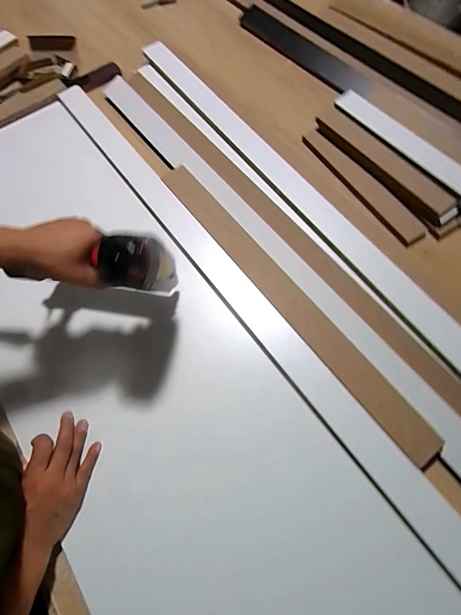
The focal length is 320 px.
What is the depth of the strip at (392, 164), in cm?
58.9
